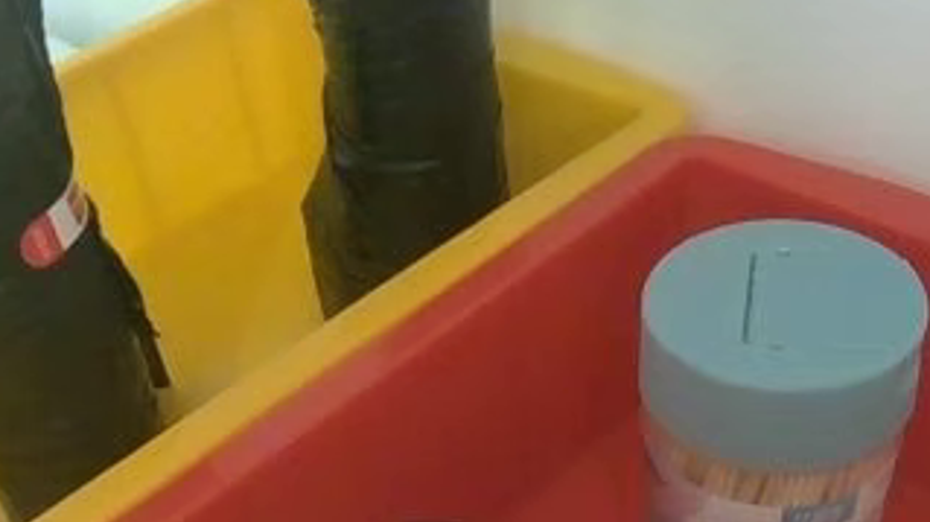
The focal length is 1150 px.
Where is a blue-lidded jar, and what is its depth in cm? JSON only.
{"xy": [782, 325], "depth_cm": 20.1}
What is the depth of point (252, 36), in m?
0.39
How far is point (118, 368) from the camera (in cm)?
26.9
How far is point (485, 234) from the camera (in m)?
0.26
